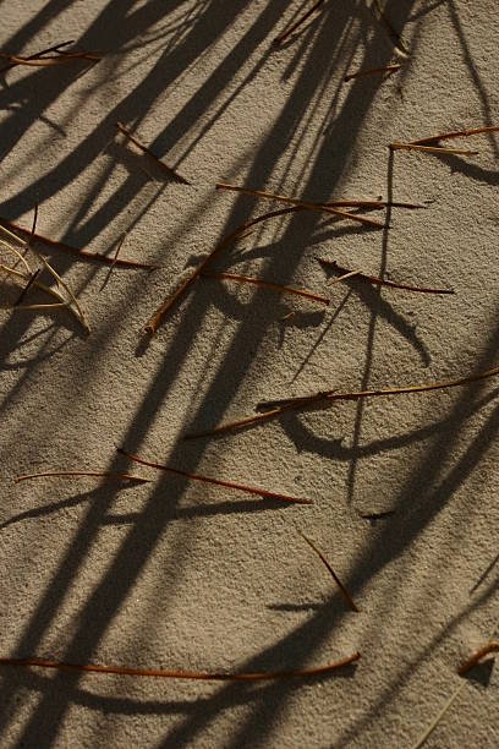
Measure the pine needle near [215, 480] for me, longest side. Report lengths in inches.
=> About 3.0 inches.
